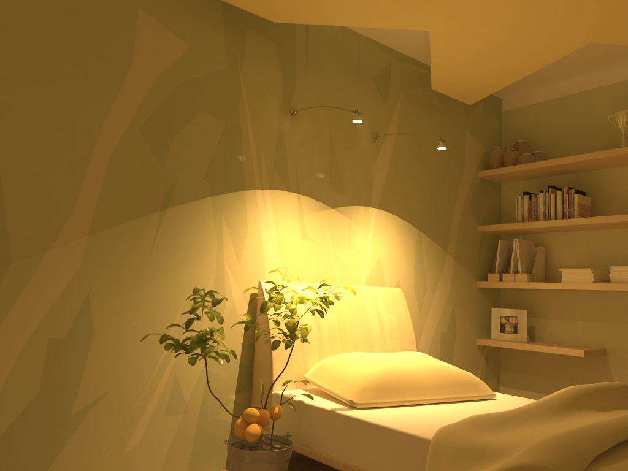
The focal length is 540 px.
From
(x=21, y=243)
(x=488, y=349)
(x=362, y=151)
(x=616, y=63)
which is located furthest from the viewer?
(x=488, y=349)

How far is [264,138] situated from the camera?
2.78 m

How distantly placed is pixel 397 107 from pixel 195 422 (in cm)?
220

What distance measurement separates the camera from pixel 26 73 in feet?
6.88

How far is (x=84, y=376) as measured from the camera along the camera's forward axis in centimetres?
217

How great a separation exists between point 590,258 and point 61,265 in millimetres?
3158

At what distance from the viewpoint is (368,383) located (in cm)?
225

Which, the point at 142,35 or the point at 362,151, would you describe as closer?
the point at 142,35

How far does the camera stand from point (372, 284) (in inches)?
127

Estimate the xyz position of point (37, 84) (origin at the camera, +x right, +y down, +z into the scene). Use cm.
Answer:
(-108, -59, 212)

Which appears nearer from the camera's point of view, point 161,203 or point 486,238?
point 161,203

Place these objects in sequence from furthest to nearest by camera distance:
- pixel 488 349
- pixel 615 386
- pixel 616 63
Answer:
pixel 488 349
pixel 616 63
pixel 615 386

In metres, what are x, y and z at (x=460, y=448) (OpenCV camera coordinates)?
(0.44, 0.64, 1.63)

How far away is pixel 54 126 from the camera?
2.15 metres

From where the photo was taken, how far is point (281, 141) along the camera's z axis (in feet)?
9.35

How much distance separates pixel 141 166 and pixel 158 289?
54 centimetres

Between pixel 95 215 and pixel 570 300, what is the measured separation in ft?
9.91

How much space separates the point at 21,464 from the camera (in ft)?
6.60

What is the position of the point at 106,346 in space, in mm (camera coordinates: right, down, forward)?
(-851, 456, 2230)

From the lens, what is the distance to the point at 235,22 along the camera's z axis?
2.71 meters

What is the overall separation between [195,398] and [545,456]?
1.58 m

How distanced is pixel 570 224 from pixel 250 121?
82.4 inches

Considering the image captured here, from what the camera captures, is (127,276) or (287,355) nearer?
(127,276)
